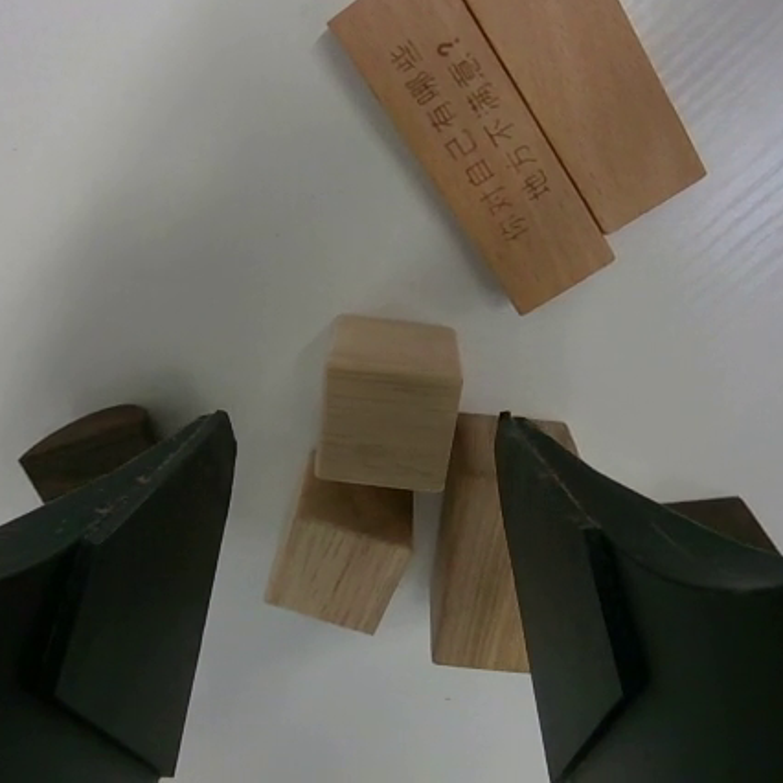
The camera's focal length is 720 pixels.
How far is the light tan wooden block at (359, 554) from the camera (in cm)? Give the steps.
Real size ≈ 3.0 cm
Edge pixels: (288, 529), (404, 570)
Size in the image = √((404 - 288)² + (570 - 529)²) = 123 px
Depth = focal length × real size / size in the image = 720 × 3.0 / 123 = 17.6 cm
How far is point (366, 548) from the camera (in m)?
0.170
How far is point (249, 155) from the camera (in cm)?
16.4
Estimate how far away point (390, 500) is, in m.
0.184
